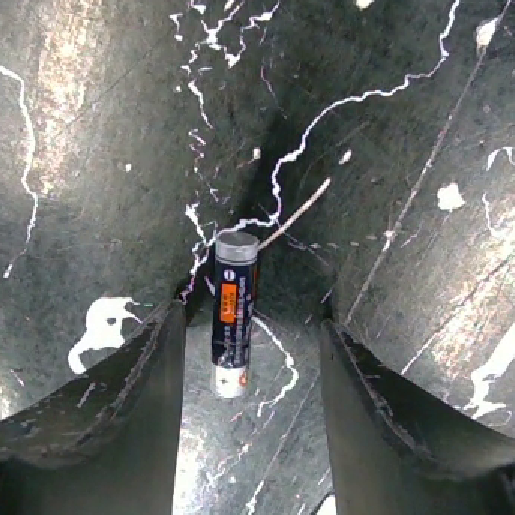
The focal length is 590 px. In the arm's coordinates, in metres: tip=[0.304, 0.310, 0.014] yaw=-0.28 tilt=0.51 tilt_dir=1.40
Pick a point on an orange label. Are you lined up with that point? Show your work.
Orange label: pixel (227, 292)
Where the gripper would land: (259, 329)
Offset right in the image ≈ -0.006 m
Offset up in the image ≈ 0.015 m
Image right, in the arm's axes = (cos(yaw), sin(yaw)) = (cos(-0.28), sin(-0.28)) = (0.961, -0.276)
Image up, in the arm's axes = (-sin(yaw), cos(yaw)) = (0.276, 0.961)
Move = offset right * image right + offset up * image up = -0.006 * (0.961, -0.276) + 0.015 * (0.276, 0.961) = (-0.002, 0.016) m
Target = tip + move = (0.304, 0.310) + (-0.002, 0.016) = (0.302, 0.326) m
Distance to move = sqrt((-0.002)^2 + 0.016^2) = 0.016 m
Lined up (within 0.02 m)? 0.016 < 0.02, so yes
